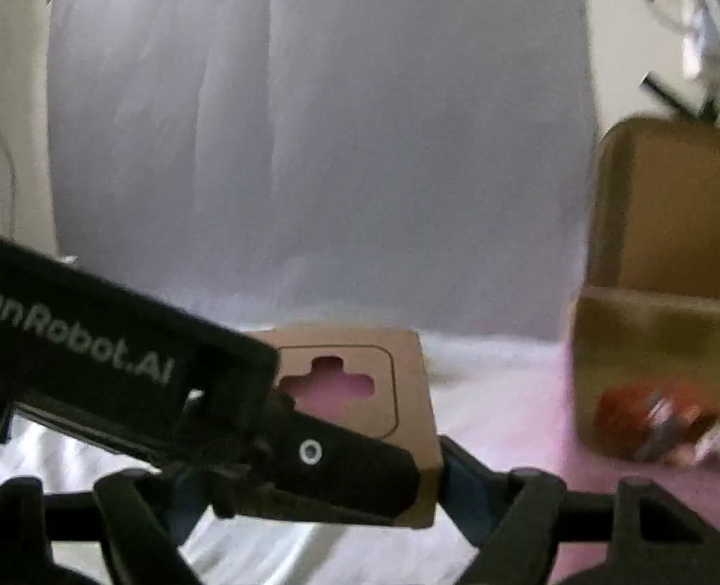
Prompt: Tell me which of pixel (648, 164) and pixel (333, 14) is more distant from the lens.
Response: Pixel (333, 14)

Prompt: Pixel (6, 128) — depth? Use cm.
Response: 71.6 centimeters

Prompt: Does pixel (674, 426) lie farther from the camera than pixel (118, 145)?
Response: No

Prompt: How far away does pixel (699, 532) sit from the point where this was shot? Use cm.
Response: 6.2 centimeters

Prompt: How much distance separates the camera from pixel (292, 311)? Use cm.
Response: 60.5 centimeters

